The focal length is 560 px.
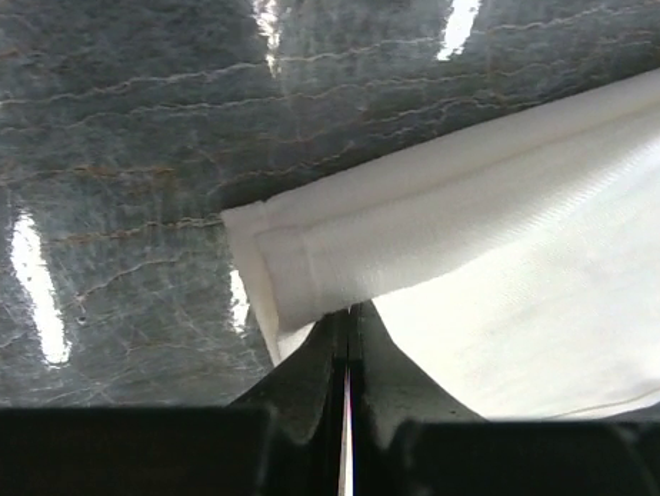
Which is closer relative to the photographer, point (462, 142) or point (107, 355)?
point (462, 142)

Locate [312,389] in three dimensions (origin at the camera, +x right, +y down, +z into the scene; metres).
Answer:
(-0.003, 0.022, 0.087)

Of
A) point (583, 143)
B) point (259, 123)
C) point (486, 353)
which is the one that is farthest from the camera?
point (486, 353)

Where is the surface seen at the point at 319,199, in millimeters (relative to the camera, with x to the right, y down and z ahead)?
(-3, -12, 137)

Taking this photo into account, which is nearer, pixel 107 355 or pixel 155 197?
pixel 155 197

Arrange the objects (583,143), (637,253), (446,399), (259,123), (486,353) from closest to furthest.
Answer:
(446,399) → (259,123) → (583,143) → (637,253) → (486,353)

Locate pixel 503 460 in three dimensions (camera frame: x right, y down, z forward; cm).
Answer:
(1.0, 1.3, 3.3)

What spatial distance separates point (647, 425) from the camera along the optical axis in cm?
3.4

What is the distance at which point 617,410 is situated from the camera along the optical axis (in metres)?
0.338

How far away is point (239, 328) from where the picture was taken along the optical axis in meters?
0.173

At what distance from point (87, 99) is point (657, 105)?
13.9 centimetres

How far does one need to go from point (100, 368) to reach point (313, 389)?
10.2cm

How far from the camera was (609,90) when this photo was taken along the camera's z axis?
5.67 inches

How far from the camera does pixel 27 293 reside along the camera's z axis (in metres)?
0.136

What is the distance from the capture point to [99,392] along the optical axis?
0.174 m

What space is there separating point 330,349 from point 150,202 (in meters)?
0.054

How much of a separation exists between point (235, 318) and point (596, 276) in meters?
0.136

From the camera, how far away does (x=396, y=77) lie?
4.83 inches

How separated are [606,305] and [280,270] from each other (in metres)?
0.162

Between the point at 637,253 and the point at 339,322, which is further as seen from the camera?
the point at 637,253

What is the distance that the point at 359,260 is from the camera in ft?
0.445

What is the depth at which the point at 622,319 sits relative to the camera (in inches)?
9.69

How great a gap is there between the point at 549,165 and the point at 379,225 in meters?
0.047
